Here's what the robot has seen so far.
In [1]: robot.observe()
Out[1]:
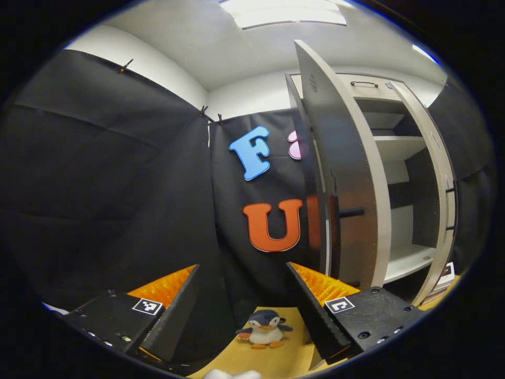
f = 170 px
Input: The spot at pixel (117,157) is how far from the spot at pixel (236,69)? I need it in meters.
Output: Around 1.750 meters
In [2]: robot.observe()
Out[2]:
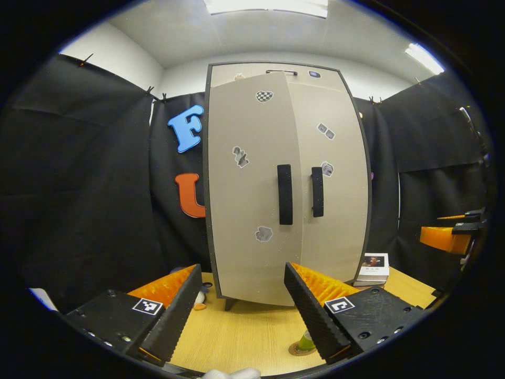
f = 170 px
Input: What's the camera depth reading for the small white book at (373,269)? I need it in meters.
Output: Around 0.507 meters
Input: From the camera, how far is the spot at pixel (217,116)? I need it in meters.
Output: Around 0.426 meters
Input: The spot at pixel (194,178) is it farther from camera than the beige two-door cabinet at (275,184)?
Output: Yes
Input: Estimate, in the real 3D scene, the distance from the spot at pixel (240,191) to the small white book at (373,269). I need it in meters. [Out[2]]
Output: Around 0.684 meters
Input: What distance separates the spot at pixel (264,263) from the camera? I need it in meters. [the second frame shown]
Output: Around 0.397 meters
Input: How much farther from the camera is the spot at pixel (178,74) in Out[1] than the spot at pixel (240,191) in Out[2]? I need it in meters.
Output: 0.817 meters
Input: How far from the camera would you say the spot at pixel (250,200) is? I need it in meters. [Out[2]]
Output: Around 0.404 meters
